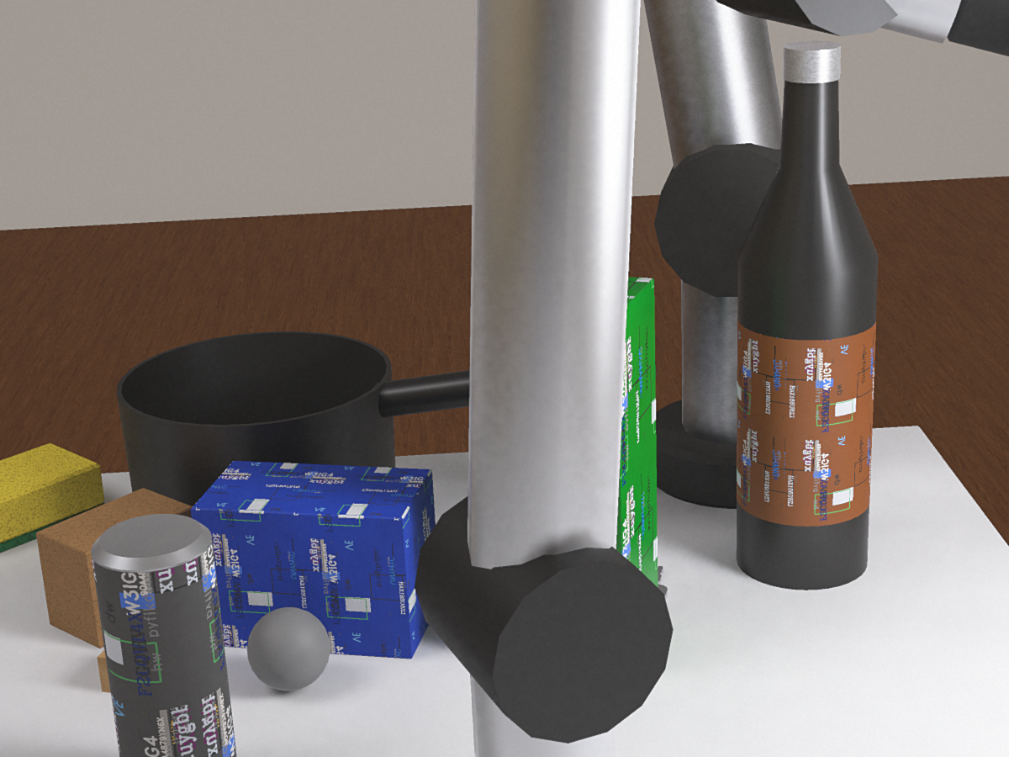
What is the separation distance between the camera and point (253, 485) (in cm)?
92.9

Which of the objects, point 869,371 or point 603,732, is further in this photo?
point 869,371

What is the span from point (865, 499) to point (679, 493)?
0.149 m

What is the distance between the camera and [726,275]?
102.6cm

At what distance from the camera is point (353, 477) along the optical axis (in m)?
0.934

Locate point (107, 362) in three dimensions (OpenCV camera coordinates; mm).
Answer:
(-992, -39, 4254)

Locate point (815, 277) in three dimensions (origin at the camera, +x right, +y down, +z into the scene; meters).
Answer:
(0.164, -0.054, 0.901)

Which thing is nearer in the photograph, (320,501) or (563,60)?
(563,60)

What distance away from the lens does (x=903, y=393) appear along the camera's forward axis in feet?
12.568

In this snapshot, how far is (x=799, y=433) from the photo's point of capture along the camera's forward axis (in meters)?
0.934

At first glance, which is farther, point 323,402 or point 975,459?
point 975,459

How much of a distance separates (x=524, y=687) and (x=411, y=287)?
4147mm

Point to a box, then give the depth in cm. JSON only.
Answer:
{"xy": [321, 550], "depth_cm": 89.8}

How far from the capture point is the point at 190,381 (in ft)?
3.698

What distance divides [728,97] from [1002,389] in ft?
9.820

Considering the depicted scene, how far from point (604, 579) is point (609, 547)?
0.021 m

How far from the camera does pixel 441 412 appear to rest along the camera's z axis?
12.595ft

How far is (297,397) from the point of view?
3.776 feet
